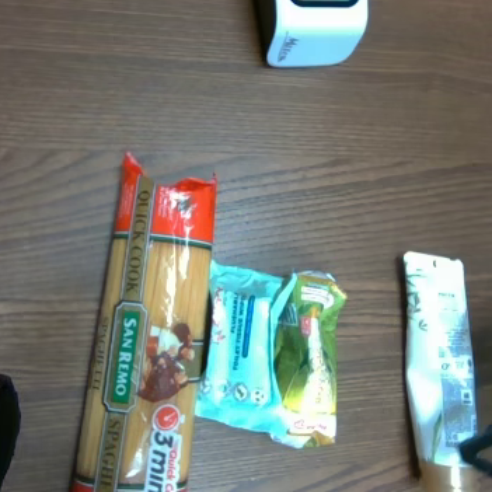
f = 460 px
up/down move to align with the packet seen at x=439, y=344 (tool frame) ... 7.8 inches down.
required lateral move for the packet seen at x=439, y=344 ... Right.
